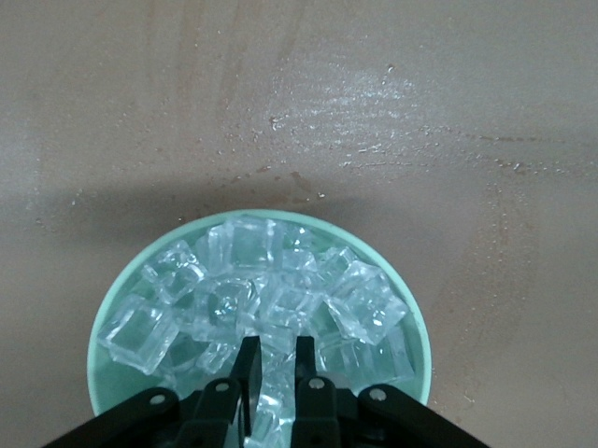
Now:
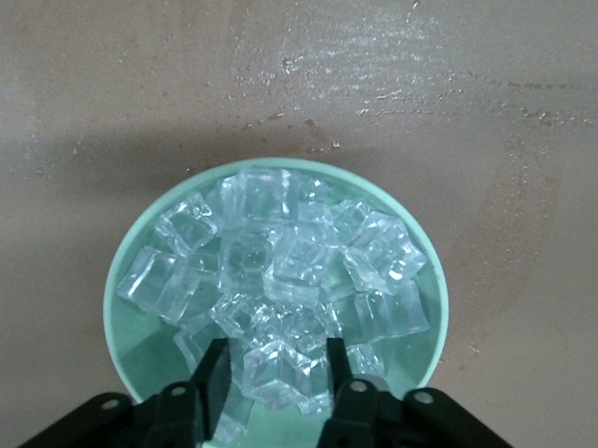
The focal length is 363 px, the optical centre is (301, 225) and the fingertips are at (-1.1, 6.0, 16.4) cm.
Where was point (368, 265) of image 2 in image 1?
[350, 315]
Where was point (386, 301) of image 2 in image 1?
[370, 349]
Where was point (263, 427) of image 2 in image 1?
out of view
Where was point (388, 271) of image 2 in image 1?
[370, 319]
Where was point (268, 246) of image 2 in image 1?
[253, 293]
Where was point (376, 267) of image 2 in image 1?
[357, 316]
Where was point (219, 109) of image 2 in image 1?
[210, 163]
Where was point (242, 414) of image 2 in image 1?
out of view
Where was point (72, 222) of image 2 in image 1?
[66, 270]
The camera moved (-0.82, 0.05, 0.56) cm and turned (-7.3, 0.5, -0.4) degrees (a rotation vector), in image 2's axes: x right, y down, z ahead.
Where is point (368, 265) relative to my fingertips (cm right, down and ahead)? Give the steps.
In image 1: (350, 315)
Lens distortion: small
Without the rotation = (350, 315) rotated by (7.3, -0.5, 0.4) degrees = (345, 267)
Disparity in x = 345 - 368 = -23 px
Pixels from centre = 345 - 301 = 44 px
Depth = (focal length * move right - pixels from centre * move ahead) / disparity = (363 * (-0.82) - 44 * 0.56) / (-23) = (-297.66 - 24.64) / (-23) = -322.3 / (-23) = 14.0 cm
Right of the camera = (x - centre x) * depth / focal length = (368 - 301) * 14.0 / 363 = 2.6 cm
Down from the camera = (y - centre y) * depth / focal length = (265 - 225) * 14.0 / 363 = 1.5 cm
From the fingertips = (right, down, depth) - fingertips = (2.6, 1.5, 14.0) - (-1.1, 6.0, 16.4) = (3.7, -4.5, -2.4) cm
Between the fingers? no
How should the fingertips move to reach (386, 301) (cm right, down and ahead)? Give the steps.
In image 1: (370, 349)
Lens distortion: small
Without the rotation = (370, 349) rotated by (7.3, -0.5, 0.4) degrees = (364, 300)
Disparity in x = 364 - 386 = -22 px
Pixels from centre = 364 - 301 = 63 px
Depth = (focal length * move right - pixels from centre * move ahead) / disparity = (363 * (-0.82) - 63 * 0.56) / (-22) = (-297.66 - 35.28) / (-22) = -332.94 / (-22) = 15.1 cm
Right of the camera = (x - centre x) * depth / focal length = (386 - 301) * 15.1 / 363 = 3.5 cm
Down from the camera = (y - centre y) * depth / focal length = (301 - 225) * 15.1 / 363 = 3.2 cm
From the fingertips = (right, down, depth) - fingertips = (3.5, 3.2, 15.1) - (-1.1, 6.0, 16.4) = (4.6, -2.8, -1.3) cm
Between the fingers? no
